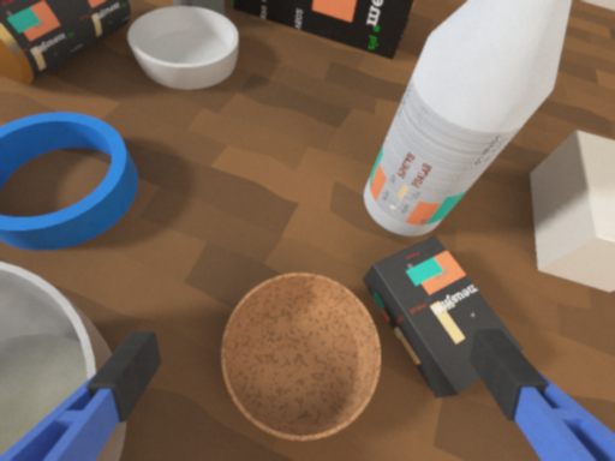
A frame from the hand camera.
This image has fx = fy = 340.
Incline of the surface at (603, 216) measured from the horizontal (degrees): 0
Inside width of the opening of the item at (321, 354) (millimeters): 75
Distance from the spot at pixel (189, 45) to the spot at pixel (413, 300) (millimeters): 296
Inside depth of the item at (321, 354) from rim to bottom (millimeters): 21
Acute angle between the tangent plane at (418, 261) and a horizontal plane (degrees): 0
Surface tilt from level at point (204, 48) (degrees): 0
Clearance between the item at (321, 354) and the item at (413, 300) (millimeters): 18
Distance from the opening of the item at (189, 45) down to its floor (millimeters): 18
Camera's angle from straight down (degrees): 31
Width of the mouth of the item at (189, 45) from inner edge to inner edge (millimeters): 81
